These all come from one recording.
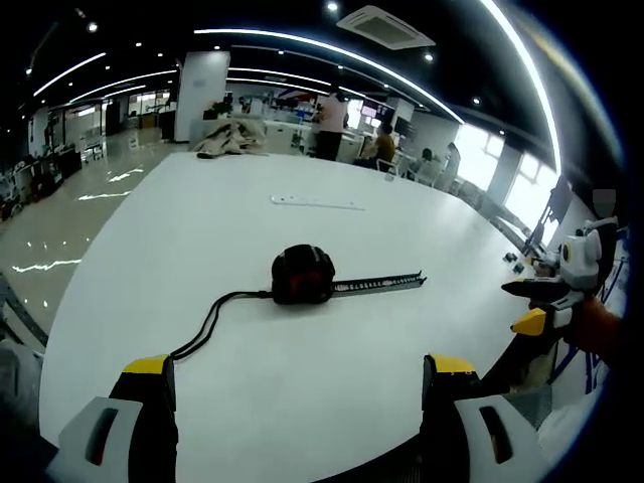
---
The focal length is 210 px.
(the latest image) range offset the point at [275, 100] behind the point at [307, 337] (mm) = 4563
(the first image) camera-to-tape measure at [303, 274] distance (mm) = 274
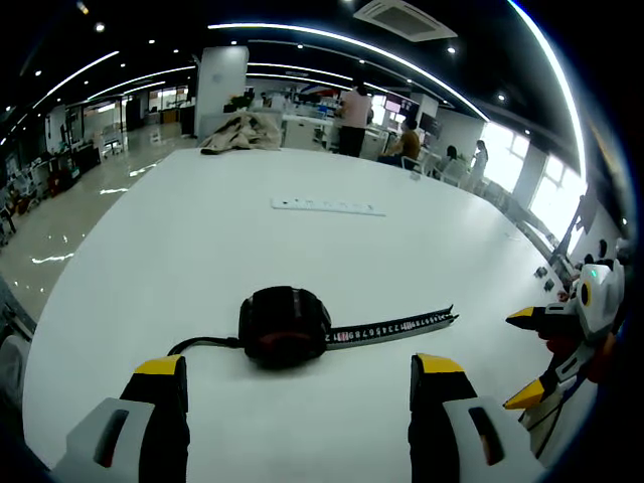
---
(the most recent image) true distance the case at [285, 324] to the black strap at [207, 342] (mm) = 117
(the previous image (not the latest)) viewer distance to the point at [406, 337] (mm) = 303
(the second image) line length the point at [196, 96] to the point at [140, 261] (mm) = 5459
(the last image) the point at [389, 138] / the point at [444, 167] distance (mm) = 1031
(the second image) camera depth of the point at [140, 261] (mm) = 277
